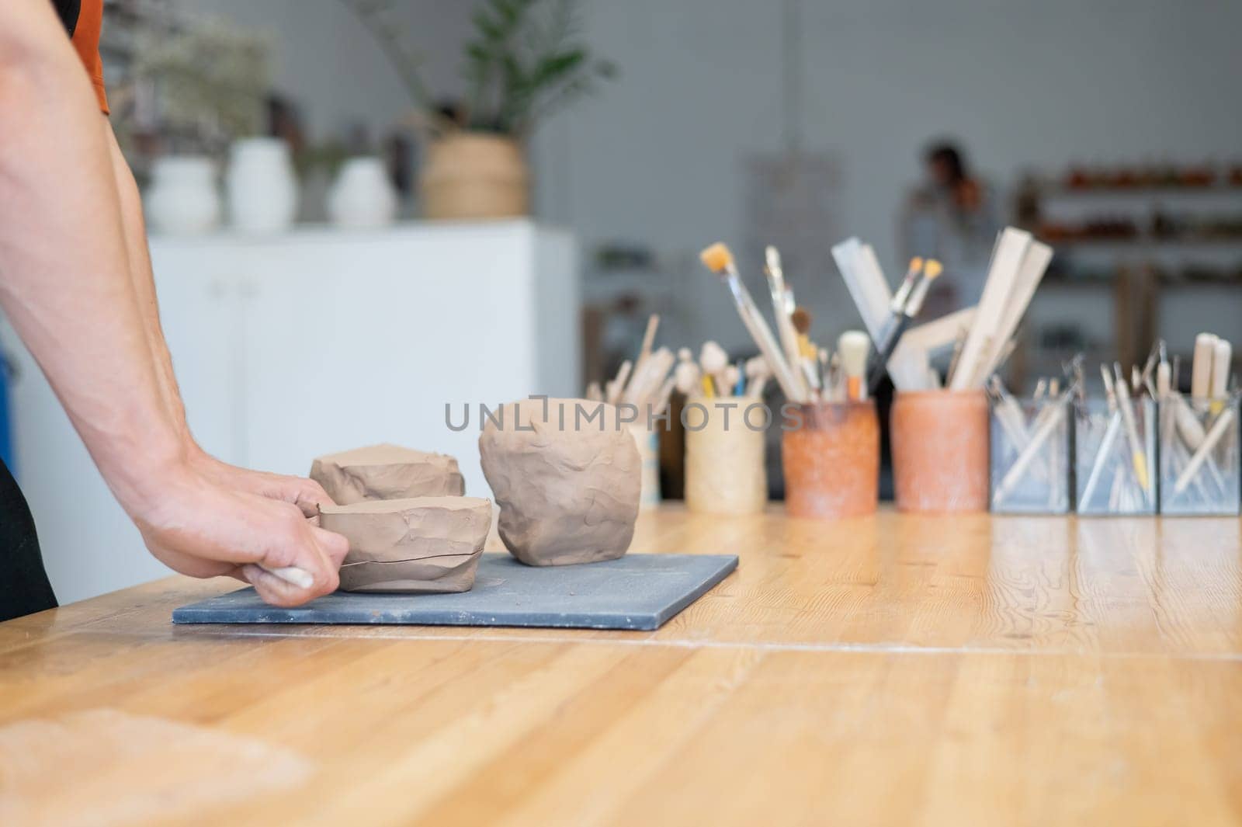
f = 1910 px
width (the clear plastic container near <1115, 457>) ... 7cm
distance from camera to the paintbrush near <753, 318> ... 179cm
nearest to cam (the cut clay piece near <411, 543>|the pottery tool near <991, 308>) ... the cut clay piece
